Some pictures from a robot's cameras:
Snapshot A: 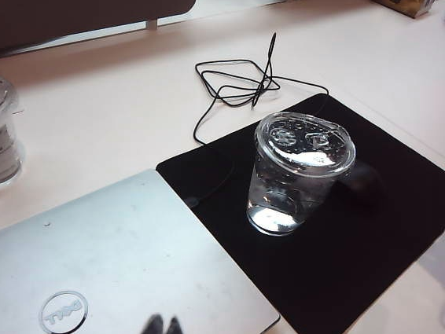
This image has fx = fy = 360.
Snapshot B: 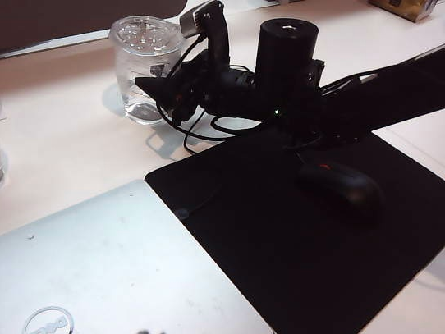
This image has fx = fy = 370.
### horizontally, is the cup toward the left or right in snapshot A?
Right

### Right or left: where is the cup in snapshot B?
Left

